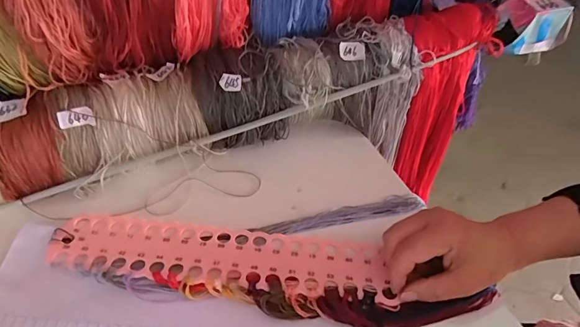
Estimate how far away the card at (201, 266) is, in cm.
34.4
